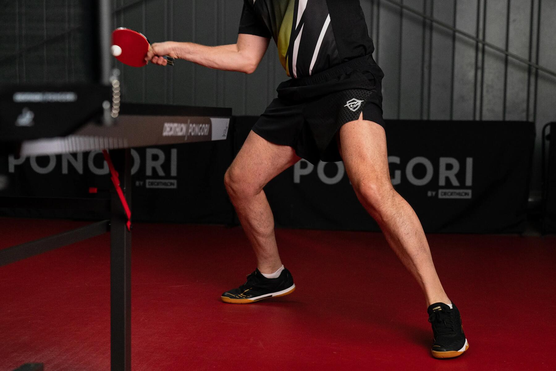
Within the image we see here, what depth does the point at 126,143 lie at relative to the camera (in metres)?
1.14

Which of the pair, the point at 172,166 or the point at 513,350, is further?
the point at 172,166

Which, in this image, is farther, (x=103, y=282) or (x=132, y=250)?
(x=132, y=250)

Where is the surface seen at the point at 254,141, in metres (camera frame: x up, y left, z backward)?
(0.20, 0.11, -2.53)

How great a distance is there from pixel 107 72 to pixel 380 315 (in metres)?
1.87

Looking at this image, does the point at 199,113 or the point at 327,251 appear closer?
the point at 199,113

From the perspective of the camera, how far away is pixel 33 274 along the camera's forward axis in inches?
123

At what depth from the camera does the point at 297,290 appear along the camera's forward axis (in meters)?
2.93

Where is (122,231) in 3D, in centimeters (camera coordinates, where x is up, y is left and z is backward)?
(-13, 45, -158)

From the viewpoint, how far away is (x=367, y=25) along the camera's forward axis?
631cm

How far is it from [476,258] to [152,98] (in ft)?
14.5

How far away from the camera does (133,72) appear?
6723 millimetres

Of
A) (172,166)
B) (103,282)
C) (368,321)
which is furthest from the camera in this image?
(172,166)

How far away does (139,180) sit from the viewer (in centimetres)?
511

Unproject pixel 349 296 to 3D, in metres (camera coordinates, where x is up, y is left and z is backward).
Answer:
(-0.57, -0.37, -2.81)

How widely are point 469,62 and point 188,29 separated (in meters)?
3.26

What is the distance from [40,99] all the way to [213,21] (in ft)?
19.2

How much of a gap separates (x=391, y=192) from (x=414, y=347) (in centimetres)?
61

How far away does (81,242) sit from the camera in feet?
13.5

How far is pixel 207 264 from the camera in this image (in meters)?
3.51

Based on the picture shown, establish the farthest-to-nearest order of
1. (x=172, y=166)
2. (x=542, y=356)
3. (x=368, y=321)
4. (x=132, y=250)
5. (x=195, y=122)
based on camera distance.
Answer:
1. (x=172, y=166)
2. (x=132, y=250)
3. (x=368, y=321)
4. (x=542, y=356)
5. (x=195, y=122)

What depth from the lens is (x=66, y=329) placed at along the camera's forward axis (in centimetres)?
225

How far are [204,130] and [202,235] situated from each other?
10.1 feet
